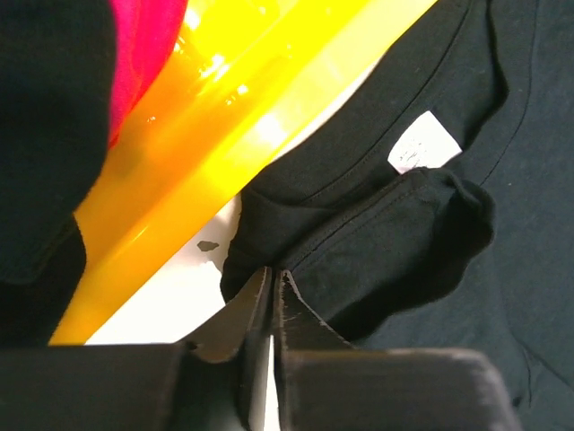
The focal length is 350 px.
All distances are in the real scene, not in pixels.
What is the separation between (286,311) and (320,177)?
0.267 feet

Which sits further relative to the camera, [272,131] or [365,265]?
[365,265]

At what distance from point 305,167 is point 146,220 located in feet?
0.29

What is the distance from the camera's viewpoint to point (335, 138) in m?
0.16

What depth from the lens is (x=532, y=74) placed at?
0.578 ft

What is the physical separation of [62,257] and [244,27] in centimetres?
9.9

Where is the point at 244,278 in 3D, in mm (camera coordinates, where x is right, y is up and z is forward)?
(-22, -27, 158)

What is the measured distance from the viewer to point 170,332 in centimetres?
16.2

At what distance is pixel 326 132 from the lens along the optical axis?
0.514 feet

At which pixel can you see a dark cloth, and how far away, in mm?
(45, 135), 52 mm

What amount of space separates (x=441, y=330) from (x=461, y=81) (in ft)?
0.49

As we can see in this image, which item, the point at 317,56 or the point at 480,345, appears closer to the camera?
the point at 317,56

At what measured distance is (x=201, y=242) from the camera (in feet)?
0.50

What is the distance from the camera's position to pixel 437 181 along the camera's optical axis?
0.18 meters

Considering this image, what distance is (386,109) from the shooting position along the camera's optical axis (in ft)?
0.53

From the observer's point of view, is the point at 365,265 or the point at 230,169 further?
the point at 365,265

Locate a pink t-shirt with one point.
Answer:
(144,46)

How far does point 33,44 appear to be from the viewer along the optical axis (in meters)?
0.05

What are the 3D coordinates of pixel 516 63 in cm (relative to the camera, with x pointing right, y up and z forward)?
(11.1, 7.7, 17.2)
